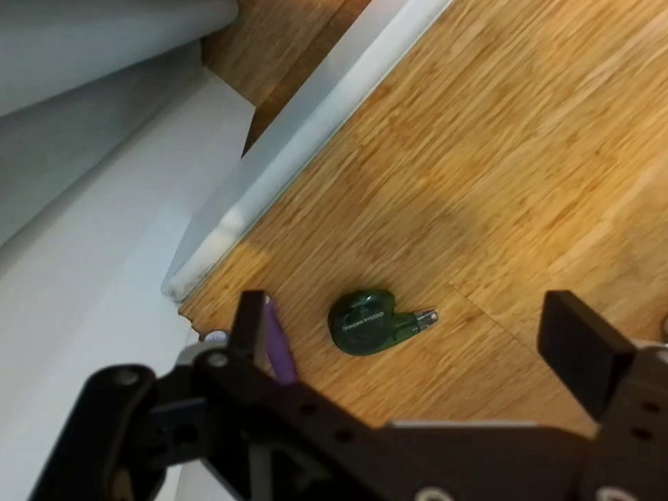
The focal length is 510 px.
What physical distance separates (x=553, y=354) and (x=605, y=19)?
23.6 centimetres

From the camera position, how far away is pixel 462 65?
30.6 cm

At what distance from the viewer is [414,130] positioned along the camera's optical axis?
1.057 feet

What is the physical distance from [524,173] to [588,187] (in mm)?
47

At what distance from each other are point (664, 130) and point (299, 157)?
23.2 centimetres

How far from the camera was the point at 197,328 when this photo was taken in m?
0.382

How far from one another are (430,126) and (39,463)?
279 mm

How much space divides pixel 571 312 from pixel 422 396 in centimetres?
30.6

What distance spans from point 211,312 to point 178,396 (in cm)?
27.4

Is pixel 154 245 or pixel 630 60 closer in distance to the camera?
pixel 630 60

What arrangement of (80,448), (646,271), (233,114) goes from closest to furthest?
(80,448), (646,271), (233,114)

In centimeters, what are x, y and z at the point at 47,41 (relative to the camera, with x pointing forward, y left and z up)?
(23.7, 13.6, 9.9)

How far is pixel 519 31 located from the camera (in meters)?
0.300

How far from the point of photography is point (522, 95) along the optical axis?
31.7cm

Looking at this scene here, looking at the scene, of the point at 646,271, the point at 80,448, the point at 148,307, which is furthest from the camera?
the point at 646,271

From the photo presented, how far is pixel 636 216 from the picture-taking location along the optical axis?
365 millimetres

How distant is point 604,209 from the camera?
361mm

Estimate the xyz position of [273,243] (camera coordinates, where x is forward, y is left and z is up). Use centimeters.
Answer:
(35.2, 4.2, 0.5)

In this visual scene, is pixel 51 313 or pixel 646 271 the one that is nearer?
pixel 51 313

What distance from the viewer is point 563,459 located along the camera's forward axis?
0.292 ft

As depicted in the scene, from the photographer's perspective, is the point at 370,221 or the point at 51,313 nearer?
the point at 51,313

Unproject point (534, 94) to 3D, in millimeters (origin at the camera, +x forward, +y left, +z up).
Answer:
(318, -121, 95)

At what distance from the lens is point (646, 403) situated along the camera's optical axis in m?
0.095
